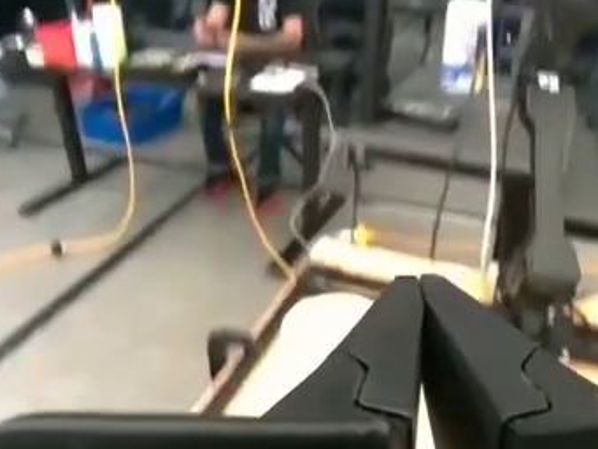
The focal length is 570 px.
<question>How far from the camera would you say the point at column 83, row 265 is in m? Just the number.</question>
<answer>2.55</answer>
<question>How far from the camera would you say the point at column 92, row 337 is in m? Just the number.</question>
<answer>2.16</answer>
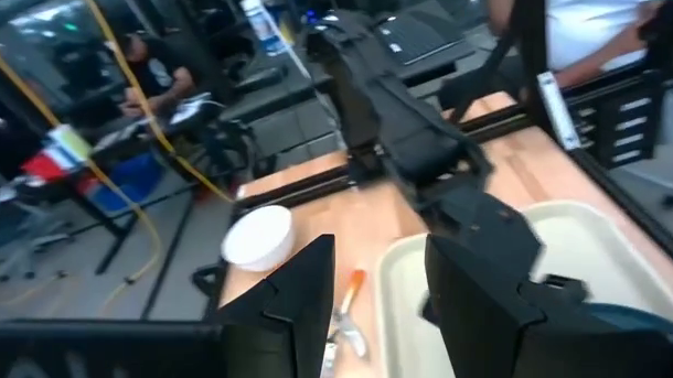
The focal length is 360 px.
<question>How far from the camera would you say the point at column 504, row 35 is in m? Just the number.</question>
<answer>0.63</answer>
<question>How far from the camera would you say the point at column 66, row 214 is in m? Just the number.</question>
<answer>3.69</answer>
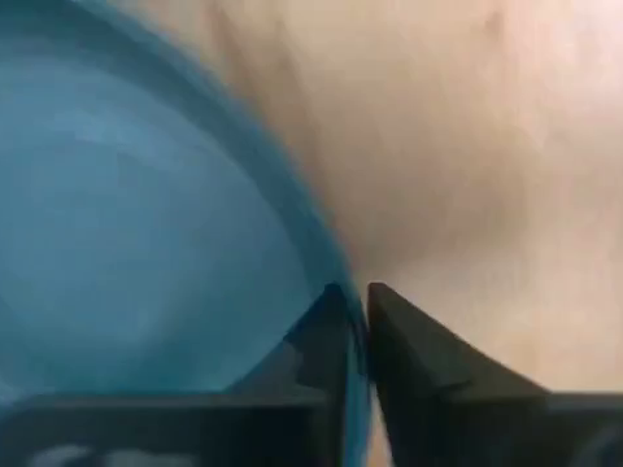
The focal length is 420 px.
<question>How far from the camera would you say the point at column 445, row 59 is in m? Just the number.</question>
<answer>0.09</answer>
<question>How far from the camera would you say the point at column 421, row 419 is in m? Just the number.</question>
<answer>0.07</answer>
